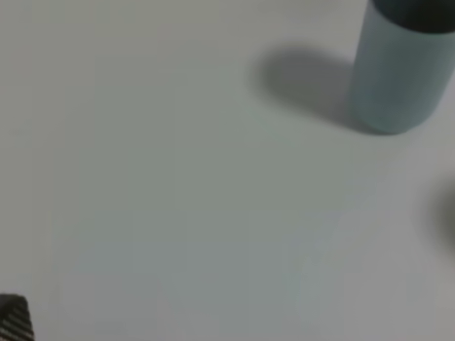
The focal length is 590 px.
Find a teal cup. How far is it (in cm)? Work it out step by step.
Position in the image: (414, 49)
Edges: (362, 28), (453, 69)
Span in pixels = sqrt((453 - 362)^2 + (69 - 28)^2) = 100 px
True span: about 6.6 cm
Depth = focal length * true span / span in pixels = 590 * 6.6 / 100 = 38.9 cm
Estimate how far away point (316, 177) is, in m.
0.42
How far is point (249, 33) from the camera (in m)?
0.50
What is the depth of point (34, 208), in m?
0.41
